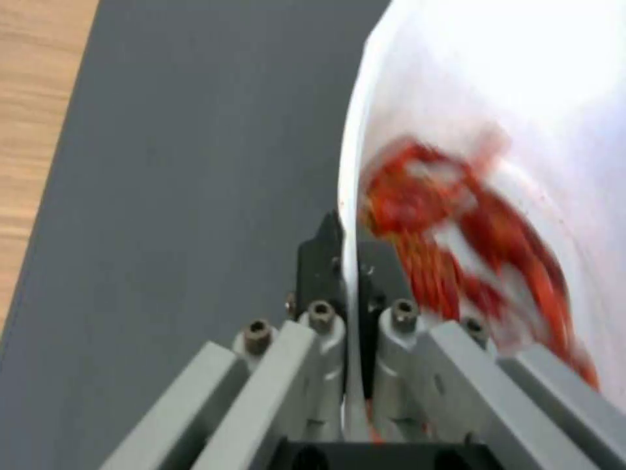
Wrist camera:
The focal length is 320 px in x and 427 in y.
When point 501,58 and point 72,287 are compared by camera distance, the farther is point 501,58.
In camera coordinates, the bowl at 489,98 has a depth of 8.0 inches.
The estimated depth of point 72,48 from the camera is 8.1 inches.
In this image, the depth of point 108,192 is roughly 7.1 inches.
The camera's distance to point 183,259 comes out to 7.0 inches.
